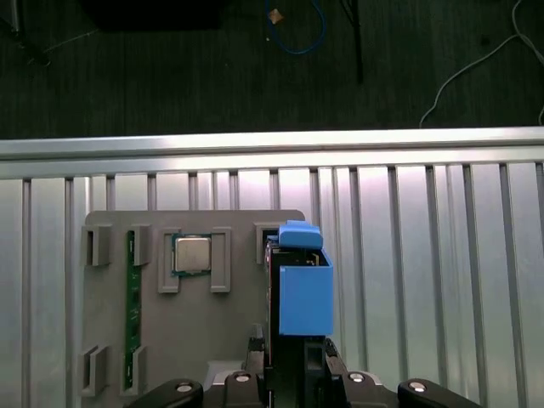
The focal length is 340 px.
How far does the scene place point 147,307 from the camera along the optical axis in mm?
309

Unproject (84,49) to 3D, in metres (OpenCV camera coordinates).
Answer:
(-0.647, -0.545, 1.146)

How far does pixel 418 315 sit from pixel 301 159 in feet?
0.632

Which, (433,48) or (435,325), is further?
(433,48)

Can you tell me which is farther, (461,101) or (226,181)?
(461,101)

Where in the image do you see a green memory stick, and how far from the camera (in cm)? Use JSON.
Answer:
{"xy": [133, 297], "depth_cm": 29.3}

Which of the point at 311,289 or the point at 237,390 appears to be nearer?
the point at 237,390

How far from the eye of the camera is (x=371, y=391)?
0.103 metres

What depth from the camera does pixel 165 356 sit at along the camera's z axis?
0.307 meters

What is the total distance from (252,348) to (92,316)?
230mm

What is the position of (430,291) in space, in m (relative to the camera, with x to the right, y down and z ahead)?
(0.157, 0.084, 0.331)

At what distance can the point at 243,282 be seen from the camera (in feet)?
1.031

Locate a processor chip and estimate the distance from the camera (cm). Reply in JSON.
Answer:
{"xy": [194, 253], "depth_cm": 30.5}

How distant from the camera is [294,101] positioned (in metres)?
1.171

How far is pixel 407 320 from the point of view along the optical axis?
32.8cm

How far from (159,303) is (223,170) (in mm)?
138

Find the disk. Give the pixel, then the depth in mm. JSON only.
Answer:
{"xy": [305, 301], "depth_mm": 127}

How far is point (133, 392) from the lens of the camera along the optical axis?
28.2cm

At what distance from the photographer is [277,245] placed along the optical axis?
0.150 m

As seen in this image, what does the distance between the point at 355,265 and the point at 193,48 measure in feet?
3.582
